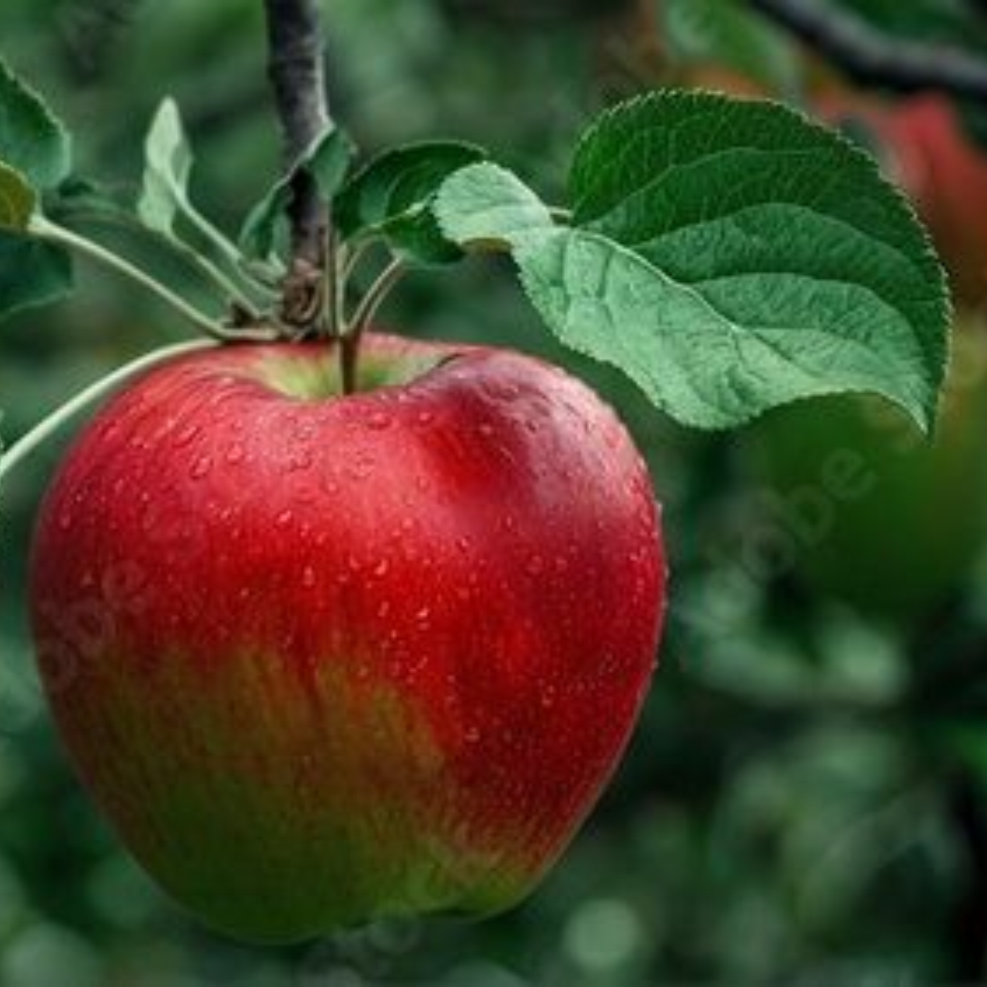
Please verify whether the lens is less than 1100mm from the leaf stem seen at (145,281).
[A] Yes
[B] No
A
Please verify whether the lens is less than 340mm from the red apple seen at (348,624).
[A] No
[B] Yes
A
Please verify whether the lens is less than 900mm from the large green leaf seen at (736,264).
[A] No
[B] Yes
B
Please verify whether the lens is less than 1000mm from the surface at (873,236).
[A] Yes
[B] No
A
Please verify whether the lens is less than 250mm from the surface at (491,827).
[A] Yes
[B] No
B
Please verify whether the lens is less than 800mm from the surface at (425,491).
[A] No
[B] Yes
B
